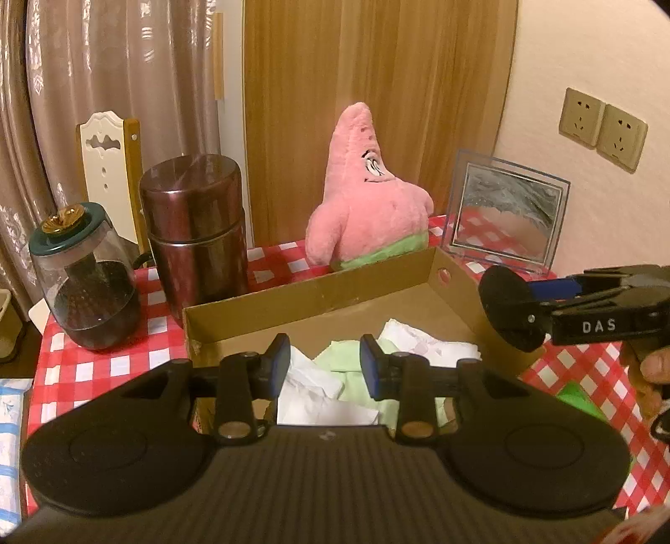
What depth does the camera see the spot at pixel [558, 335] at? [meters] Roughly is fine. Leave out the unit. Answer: 0.14
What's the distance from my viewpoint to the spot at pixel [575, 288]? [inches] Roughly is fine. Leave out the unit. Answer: 8
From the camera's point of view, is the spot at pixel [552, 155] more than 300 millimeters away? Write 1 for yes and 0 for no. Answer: 1
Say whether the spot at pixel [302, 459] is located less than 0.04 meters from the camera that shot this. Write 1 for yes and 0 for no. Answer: 0
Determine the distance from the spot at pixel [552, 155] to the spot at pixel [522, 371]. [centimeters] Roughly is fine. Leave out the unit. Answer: 40
